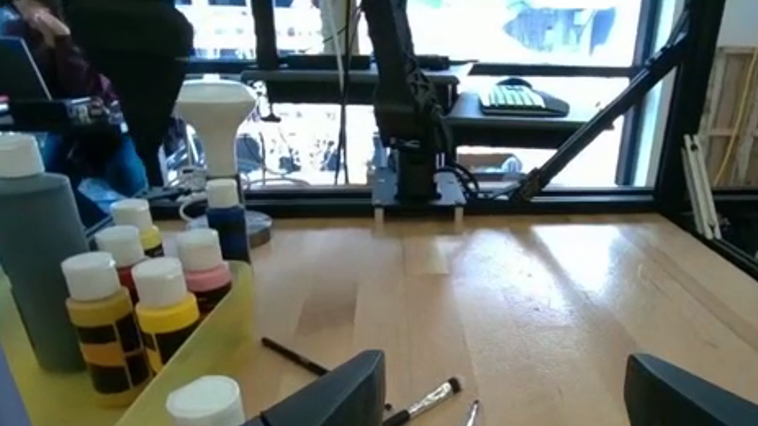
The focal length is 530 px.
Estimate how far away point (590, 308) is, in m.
0.50
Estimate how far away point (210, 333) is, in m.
0.33
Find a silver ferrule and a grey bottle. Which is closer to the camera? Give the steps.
Silver ferrule: at (444, 390), depth ~ 37.2 cm
Grey bottle: at (27, 202), depth ~ 33.1 cm
Comparison: 33.1 < 37.2
Closer to the camera: grey bottle
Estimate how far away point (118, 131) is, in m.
1.74
